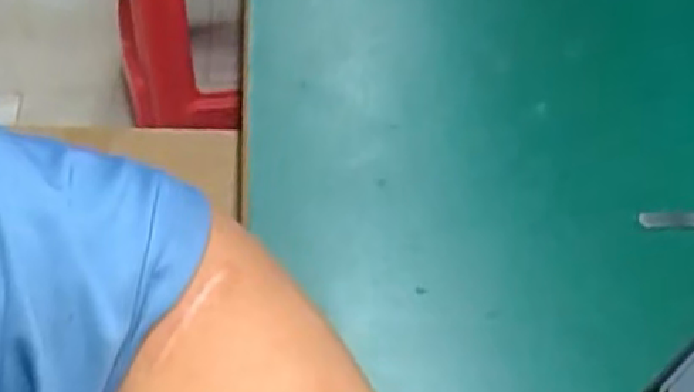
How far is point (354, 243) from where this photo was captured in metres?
0.454

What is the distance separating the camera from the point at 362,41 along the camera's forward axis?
0.537 metres

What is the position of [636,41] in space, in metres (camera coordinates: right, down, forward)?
(0.160, -0.085, 0.521)

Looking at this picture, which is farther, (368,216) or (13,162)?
(368,216)

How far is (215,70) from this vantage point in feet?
5.050

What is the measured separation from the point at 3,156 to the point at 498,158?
0.254 metres

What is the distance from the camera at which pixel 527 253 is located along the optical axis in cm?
44.9

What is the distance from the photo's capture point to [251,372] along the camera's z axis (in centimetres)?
31.7

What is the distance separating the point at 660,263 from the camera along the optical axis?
1.430 feet

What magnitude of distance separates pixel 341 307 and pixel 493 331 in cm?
6.9

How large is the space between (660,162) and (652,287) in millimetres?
76

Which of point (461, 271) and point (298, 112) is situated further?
point (298, 112)

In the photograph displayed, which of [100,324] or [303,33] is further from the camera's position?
[303,33]

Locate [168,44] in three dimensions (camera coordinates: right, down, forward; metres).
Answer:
(-0.236, -0.200, 1.260)

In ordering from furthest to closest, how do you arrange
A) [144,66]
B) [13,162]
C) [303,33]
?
[144,66] > [303,33] > [13,162]

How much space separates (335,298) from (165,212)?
122 millimetres

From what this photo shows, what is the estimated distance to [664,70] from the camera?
0.508 meters

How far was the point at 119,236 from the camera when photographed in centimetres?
32.2

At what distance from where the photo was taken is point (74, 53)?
1660mm

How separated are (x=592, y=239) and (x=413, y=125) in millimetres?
107

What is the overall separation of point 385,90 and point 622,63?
13.1 cm

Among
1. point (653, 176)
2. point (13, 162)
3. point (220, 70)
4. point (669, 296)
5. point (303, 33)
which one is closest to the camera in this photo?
point (13, 162)

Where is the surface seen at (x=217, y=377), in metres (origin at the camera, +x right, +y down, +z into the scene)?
(-0.043, 0.060, 0.315)
